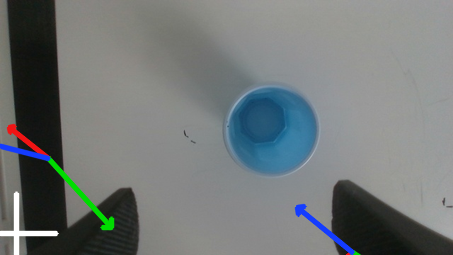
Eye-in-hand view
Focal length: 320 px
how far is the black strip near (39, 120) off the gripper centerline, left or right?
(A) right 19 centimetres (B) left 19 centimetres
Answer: (B)
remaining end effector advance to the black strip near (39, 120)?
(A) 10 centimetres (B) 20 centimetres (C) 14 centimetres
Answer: (B)
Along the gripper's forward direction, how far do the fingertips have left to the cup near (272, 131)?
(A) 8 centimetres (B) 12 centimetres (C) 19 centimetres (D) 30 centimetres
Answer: (C)
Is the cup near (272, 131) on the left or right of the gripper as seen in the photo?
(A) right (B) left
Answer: (A)
